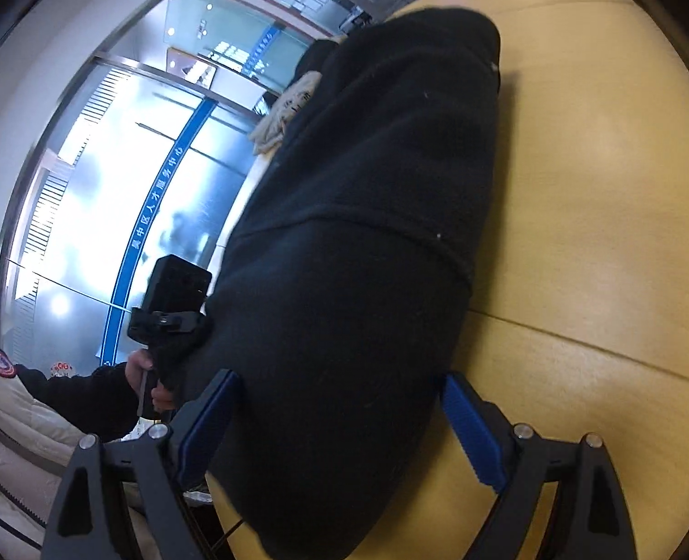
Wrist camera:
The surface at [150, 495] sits 1.5 inches from the camera.
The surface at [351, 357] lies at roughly 4.0 inches from the camera.
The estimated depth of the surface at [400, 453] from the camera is 4.0 inches.
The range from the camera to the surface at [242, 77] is 79.2 inches.
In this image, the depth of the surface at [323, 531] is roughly 3.4 inches.
